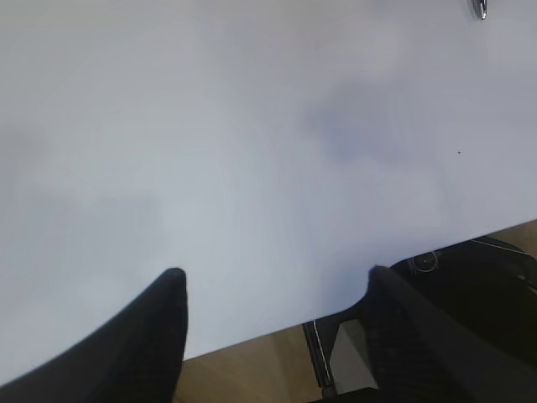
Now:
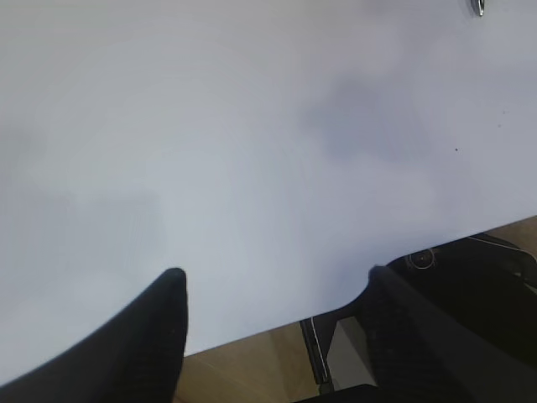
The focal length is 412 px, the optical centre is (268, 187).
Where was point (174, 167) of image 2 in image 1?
[175, 169]
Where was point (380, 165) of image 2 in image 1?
[382, 167]
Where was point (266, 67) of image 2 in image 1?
[268, 69]
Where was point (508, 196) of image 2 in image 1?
[512, 199]
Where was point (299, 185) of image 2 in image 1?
[301, 187]
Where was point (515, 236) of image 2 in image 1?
[518, 239]
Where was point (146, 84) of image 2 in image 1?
[148, 86]
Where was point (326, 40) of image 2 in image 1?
[328, 42]
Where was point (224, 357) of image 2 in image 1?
[226, 360]
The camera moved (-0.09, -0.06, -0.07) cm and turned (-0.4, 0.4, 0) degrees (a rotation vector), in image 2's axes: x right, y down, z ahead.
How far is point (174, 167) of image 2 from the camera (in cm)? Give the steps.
Match in image 1: (175, 169)
Lens distortion: small
Corrected for the turn = (175, 169) rotated by (0.4, -0.4, 0) degrees = (172, 166)
Disparity in x = 172 − 174 = -2 px, too small to triangulate
Depth ≈ 34.7 cm
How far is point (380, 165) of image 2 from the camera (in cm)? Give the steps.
Match in image 1: (382, 167)
Lens distortion: small
Corrected for the turn = (382, 167) rotated by (0.4, -0.4, 0) degrees = (379, 164)
Disparity in x = 379 − 380 = -1 px, too small to triangulate
Depth ≈ 34.3 cm
